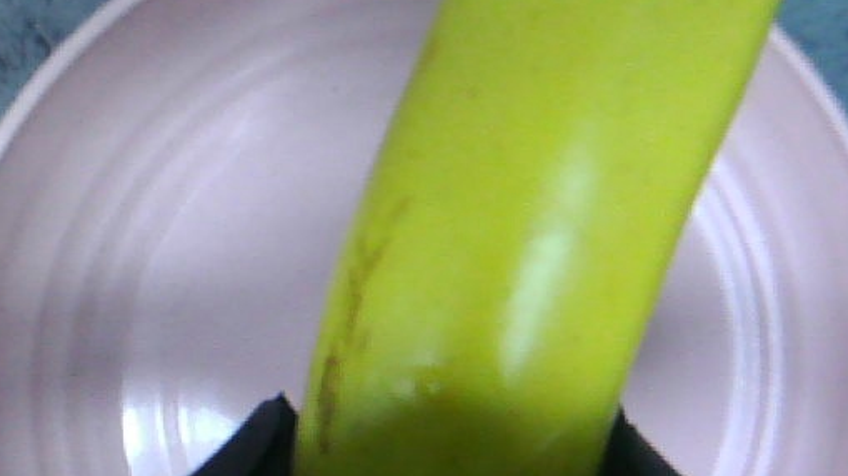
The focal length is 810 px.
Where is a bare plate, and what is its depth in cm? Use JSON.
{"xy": [155, 207], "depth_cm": 16.8}
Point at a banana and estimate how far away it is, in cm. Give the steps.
Location: (570, 102)
Endpoints: (342, 258), (634, 351)
Span in pixels = √((634 − 342)² + (351 − 258)²) = 306 px
Physical span ≈ 3.6 cm
Depth = focal length × physical span / span in pixels = 810 × 3.6 / 306 = 9.5 cm
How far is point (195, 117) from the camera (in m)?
0.165
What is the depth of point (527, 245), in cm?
8.8
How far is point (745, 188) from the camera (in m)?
0.184
